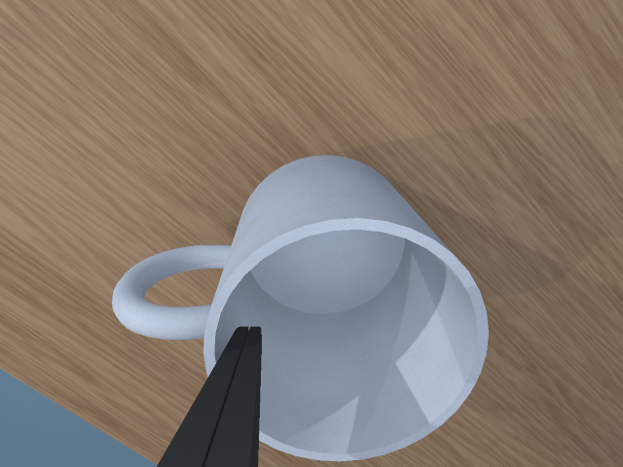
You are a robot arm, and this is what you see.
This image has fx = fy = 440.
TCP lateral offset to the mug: right 2.9 cm
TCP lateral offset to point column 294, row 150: right 1.2 cm
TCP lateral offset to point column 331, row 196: right 2.5 cm
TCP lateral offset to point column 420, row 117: right 6.5 cm
